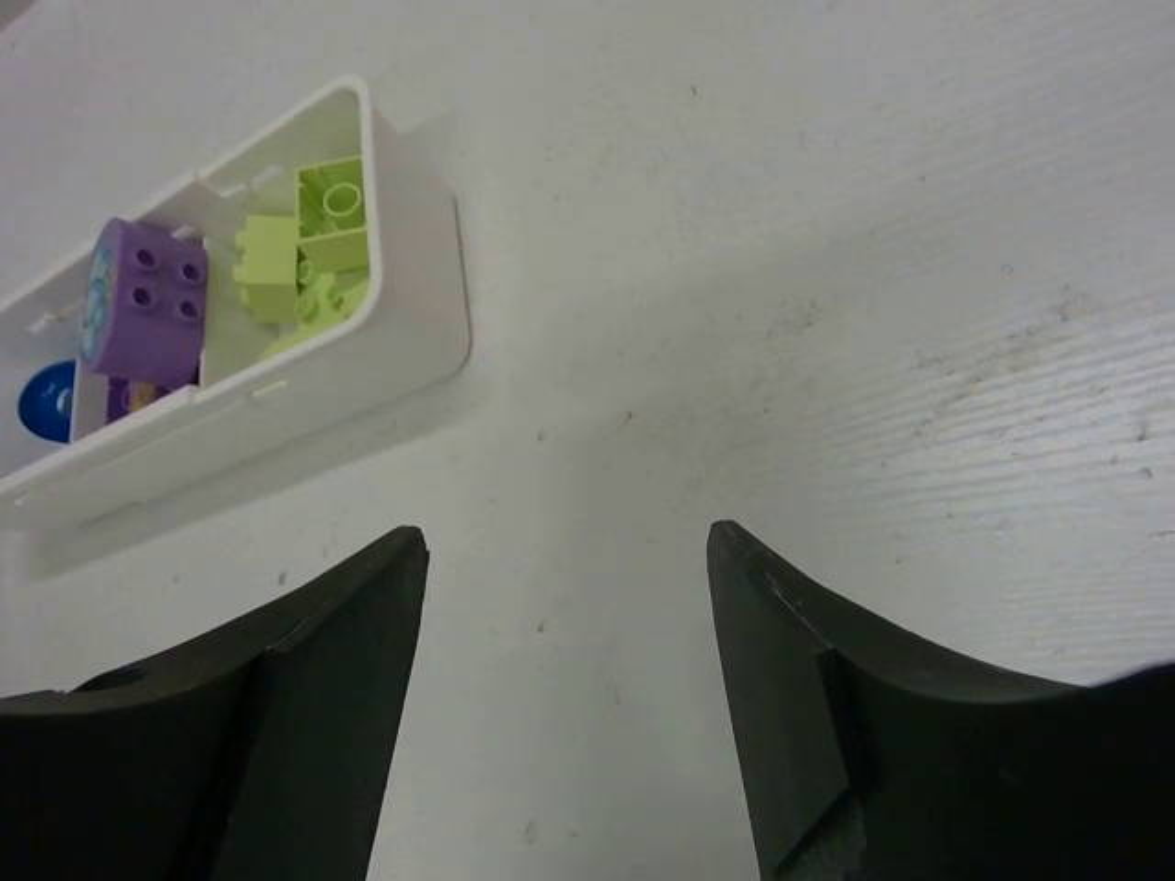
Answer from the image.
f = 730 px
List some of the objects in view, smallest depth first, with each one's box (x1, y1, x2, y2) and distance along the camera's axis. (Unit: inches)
- white plastic bin: [0, 77, 470, 529]; 9.3 in
- light green toy block: [297, 156, 369, 272]; 9.6 in
- purple toy block: [81, 218, 207, 389]; 10.3 in
- light green toy block: [261, 261, 369, 360]; 10.9 in
- light green toy block: [233, 215, 297, 323]; 11.1 in
- purple toy block: [106, 378, 169, 424]; 12.8 in
- blue plastic toy: [18, 360, 75, 442]; 13.6 in

